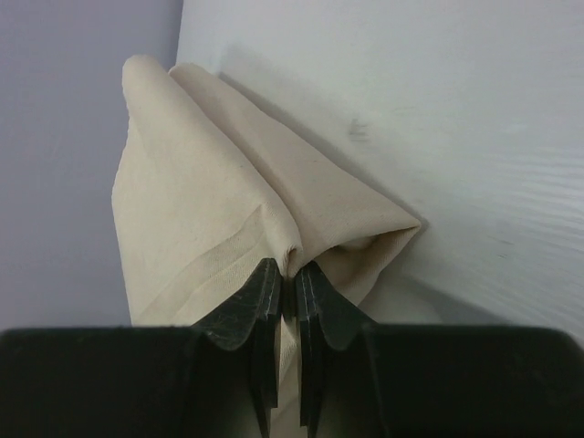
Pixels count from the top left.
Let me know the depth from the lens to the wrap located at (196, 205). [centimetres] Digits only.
21.4

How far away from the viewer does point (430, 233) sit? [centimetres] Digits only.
14.1

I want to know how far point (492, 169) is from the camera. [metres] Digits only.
0.121

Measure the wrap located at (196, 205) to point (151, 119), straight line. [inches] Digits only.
3.3

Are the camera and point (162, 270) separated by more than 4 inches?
yes

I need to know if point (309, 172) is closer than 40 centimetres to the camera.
yes

